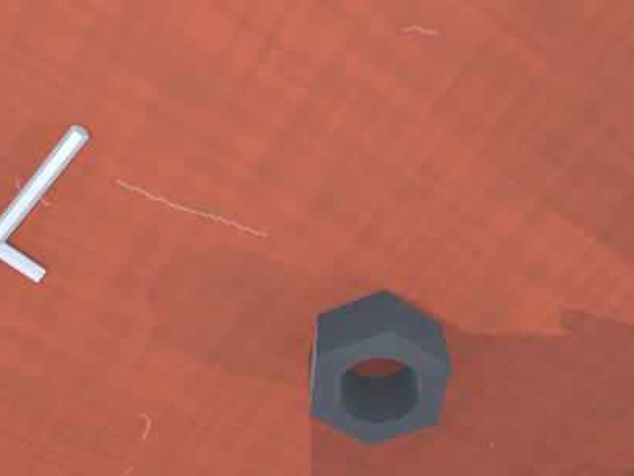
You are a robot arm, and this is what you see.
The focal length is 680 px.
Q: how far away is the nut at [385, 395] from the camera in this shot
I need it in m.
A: about 0.209m
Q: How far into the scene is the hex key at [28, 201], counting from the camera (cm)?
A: about 18.5cm
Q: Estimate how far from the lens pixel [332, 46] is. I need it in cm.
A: about 16.7cm
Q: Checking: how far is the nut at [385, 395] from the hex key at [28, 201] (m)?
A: about 0.117m
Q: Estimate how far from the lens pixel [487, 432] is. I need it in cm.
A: about 22.9cm
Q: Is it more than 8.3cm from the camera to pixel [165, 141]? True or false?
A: true
